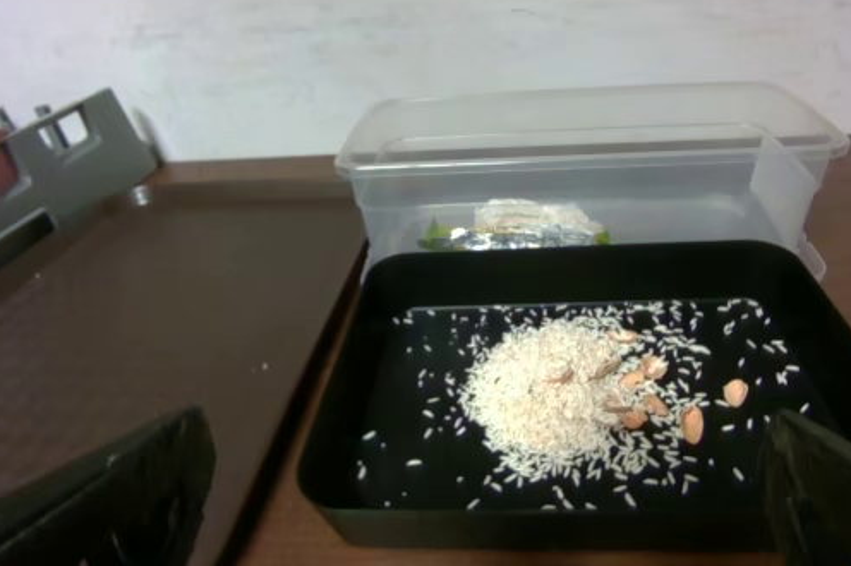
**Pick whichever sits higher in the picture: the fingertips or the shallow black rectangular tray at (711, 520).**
The fingertips

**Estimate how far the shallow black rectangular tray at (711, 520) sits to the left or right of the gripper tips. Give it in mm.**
91 mm right

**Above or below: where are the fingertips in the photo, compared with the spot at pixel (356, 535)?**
Above

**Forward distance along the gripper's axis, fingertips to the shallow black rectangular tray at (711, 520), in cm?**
Approximately 8.4 cm

